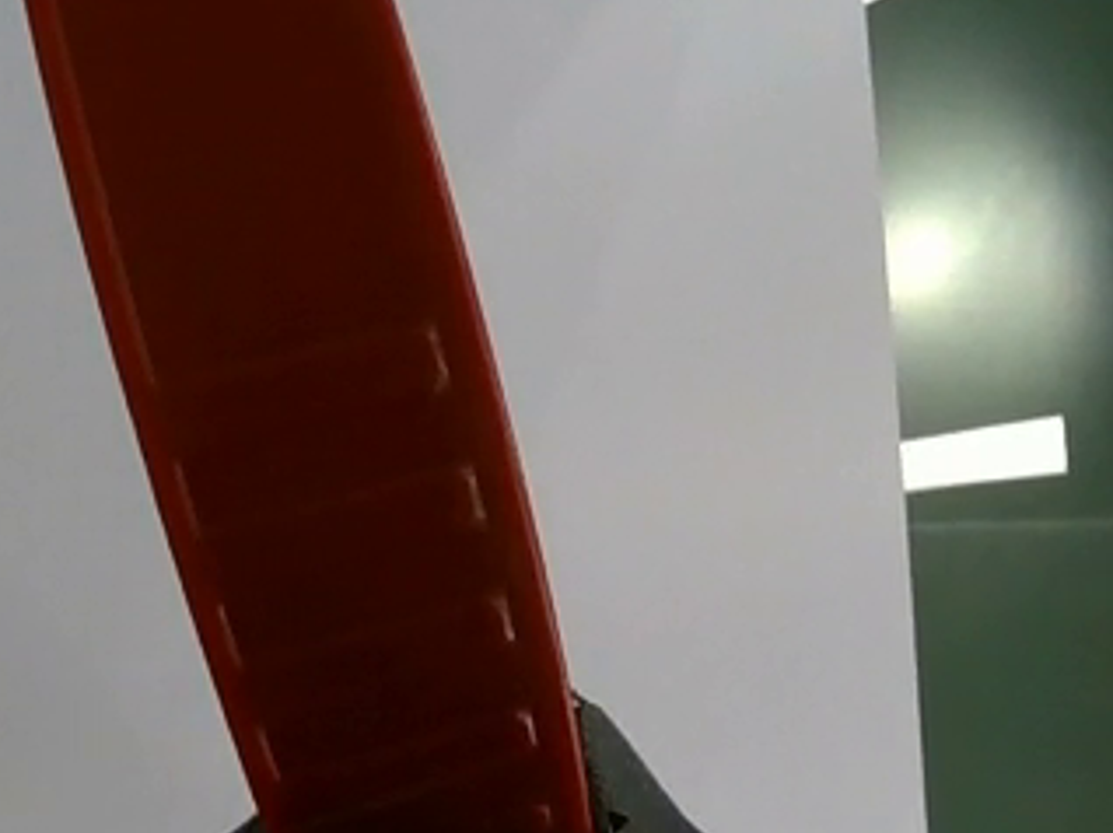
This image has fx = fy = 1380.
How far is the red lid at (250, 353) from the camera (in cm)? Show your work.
Physical span ≈ 2.2 cm
Edges: (127, 388), (474, 291)
Span in the image = √((474 − 127)² + (388 − 291)²) = 360 px
Depth = focal length × physical span / span in the image = 1380 × 2.2 / 360 = 8.4 cm
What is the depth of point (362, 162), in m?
0.082
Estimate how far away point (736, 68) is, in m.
0.821
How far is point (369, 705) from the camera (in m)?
0.089
